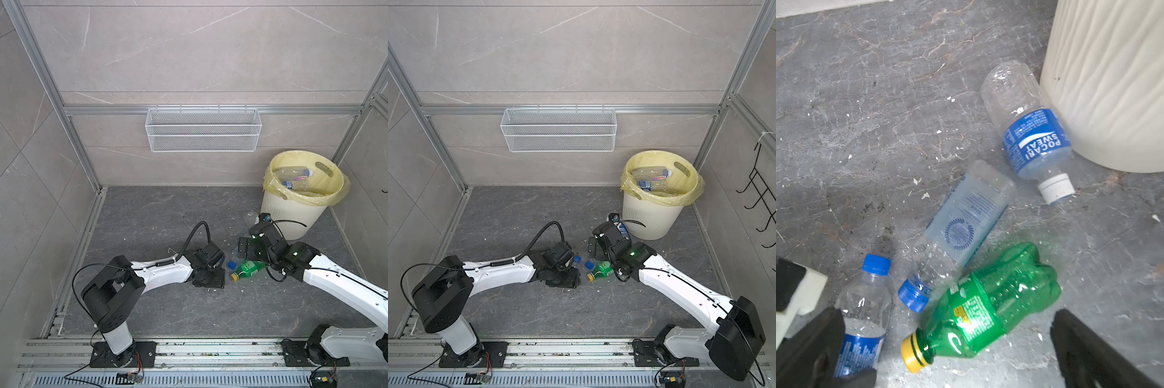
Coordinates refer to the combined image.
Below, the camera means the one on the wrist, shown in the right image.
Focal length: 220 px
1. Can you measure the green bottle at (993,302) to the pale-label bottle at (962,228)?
6.8 cm
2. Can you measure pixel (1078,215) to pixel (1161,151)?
9.3 cm
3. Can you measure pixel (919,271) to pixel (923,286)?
1.6 cm
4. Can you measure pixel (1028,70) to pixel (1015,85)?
3.1 cm
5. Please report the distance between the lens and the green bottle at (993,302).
19.9 cm
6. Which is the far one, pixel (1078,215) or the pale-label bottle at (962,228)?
pixel (1078,215)
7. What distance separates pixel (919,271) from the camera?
21.6 cm
